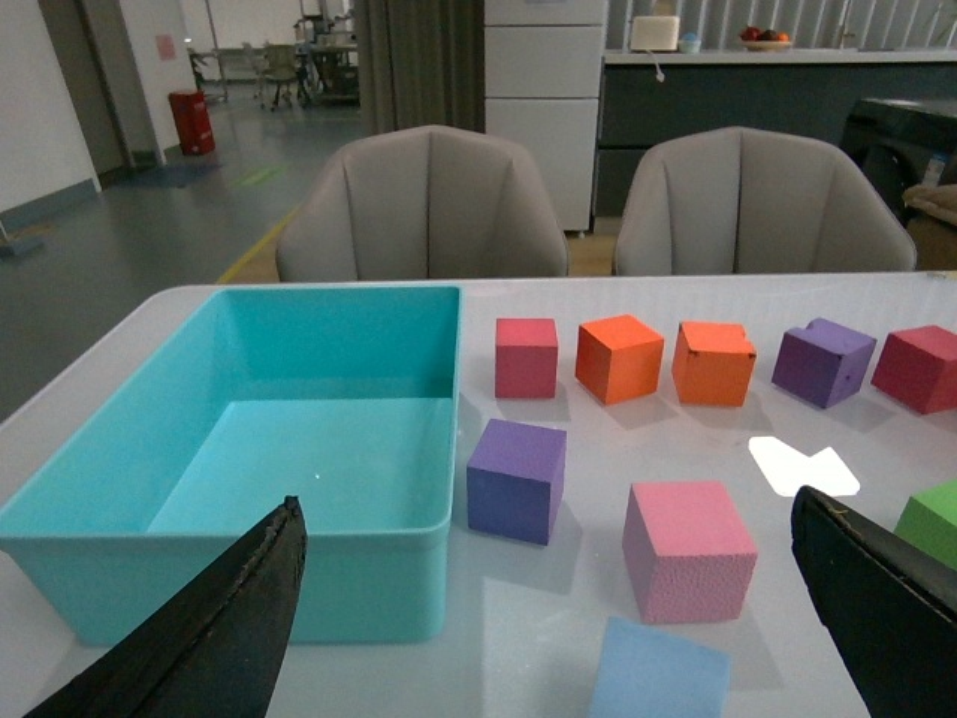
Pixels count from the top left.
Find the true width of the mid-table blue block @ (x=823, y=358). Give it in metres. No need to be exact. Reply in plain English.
The mid-table blue block @ (x=823, y=358) is roughly 0.08 metres across.
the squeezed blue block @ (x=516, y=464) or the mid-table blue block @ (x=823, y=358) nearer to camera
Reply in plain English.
Of the squeezed blue block @ (x=516, y=464) and the mid-table blue block @ (x=823, y=358), the shallower in depth is the squeezed blue block.
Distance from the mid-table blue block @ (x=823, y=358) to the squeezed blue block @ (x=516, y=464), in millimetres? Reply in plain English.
The direct distance between the squeezed blue block @ (x=516, y=464) and the mid-table blue block @ (x=823, y=358) works out to 333 millimetres.
